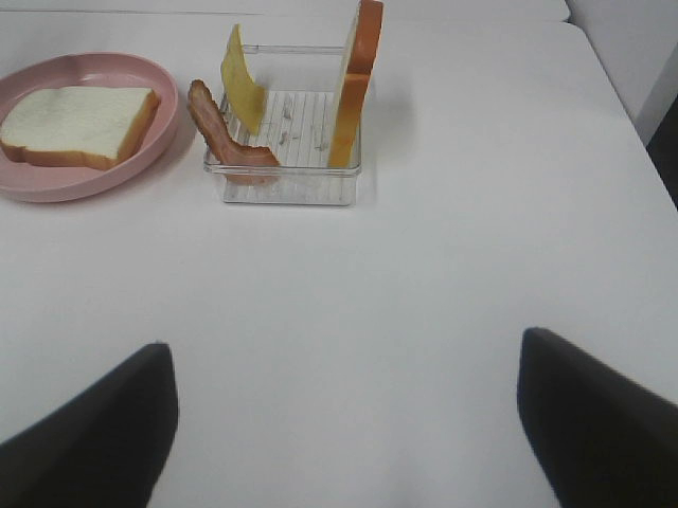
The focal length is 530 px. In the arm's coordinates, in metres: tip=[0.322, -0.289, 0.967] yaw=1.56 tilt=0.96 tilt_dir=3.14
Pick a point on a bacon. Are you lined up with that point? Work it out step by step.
Bacon: pixel (234, 153)
Where the gripper would land, going straight down: below the image
Gap right in the image: about -0.085 m
Gap up in the image: about 0.274 m
Image right, in the arm's axes = (cos(yaw), sin(yaw)) = (cos(1.56), sin(1.56)) = (0.011, 1.000)
Image up, in the arm's axes = (-sin(yaw), cos(yaw)) = (-1.000, 0.011)
Move = gap right * image right + gap up * image up = -0.085 * (0.011, 1.000) + 0.274 * (-1.000, 0.011) = (-0.275, -0.082) m
New position = tip + move = (0.322, -0.289) + (-0.275, -0.082) = (0.047, -0.371) m
Length of the move = sqrt((-0.275)^2 + (-0.082)^2) = 0.287 m
Lined up (within 0.02 m)? 0.287 >= 0.02, so no
